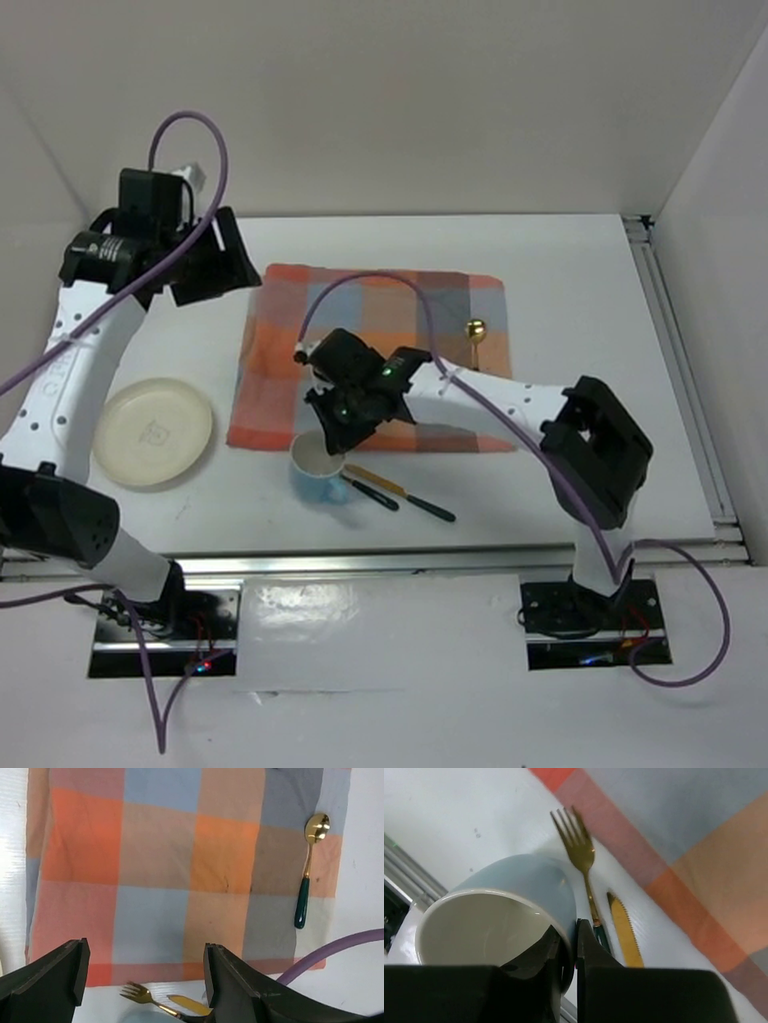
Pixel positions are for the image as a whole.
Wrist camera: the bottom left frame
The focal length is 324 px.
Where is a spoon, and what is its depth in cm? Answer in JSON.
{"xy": [308, 870], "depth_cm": 51.7}
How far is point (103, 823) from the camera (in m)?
0.39
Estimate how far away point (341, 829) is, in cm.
52.7
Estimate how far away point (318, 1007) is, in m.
0.08
